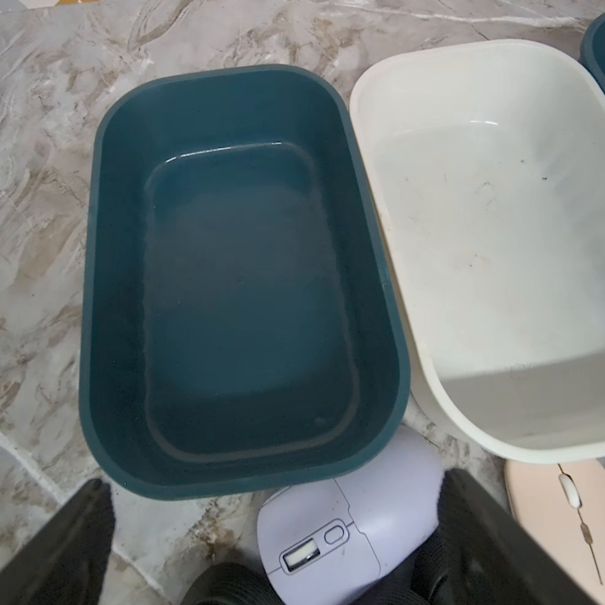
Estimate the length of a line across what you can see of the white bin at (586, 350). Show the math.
Physical span ≈ 24.4 cm
Opposite edges: (508, 40), (601, 455)
Apparent span = √((601 - 508)² + (455 - 40)²) = 425 px
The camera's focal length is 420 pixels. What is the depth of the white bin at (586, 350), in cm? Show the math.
Depth = focal length × physical span / apparent span = 420 × 24.4 / 425 = 24.1 cm
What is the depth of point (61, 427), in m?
0.261
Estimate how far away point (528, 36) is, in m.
0.378
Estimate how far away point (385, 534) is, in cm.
20.3
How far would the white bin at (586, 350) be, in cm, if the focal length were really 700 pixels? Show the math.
Depth = focal length × physical span / apparent span = 700 × 24.4 / 425 = 40.2 cm
